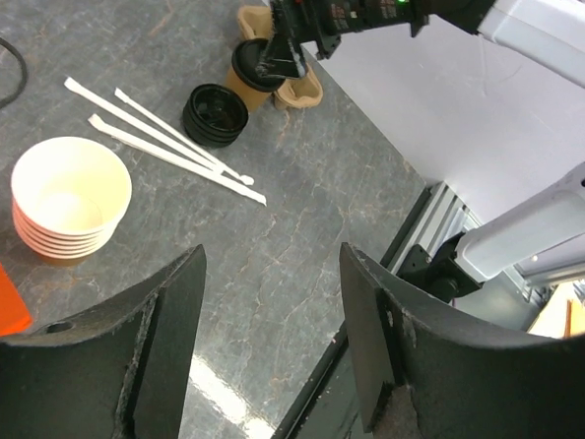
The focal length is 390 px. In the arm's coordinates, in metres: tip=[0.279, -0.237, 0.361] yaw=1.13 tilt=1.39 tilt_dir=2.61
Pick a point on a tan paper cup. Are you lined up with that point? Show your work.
Tan paper cup: at (71, 185)
Going straight down, the gripper lands at: (131, 354)
Offset right in the image ≈ -0.091 m
Offset up in the image ≈ 0.113 m
Image right, in the arm's axes = (cos(yaw), sin(yaw)) = (cos(1.13), sin(1.13)) = (0.427, 0.904)
Image up, in the arm's axes = (-sin(yaw), cos(yaw)) = (-0.904, 0.427)
Move = offset right * image right + offset up * image up = -0.091 * (0.427, 0.904) + 0.113 * (-0.904, 0.427) = (-0.141, -0.034) m
Goal = tip + move = (0.279, -0.237) + (-0.141, -0.034) = (0.138, -0.271) m
Length of the move = sqrt((-0.141)^2 + (-0.034)^2) = 0.145 m
Lined up (within 0.02 m)? 0.145 >= 0.02, so no
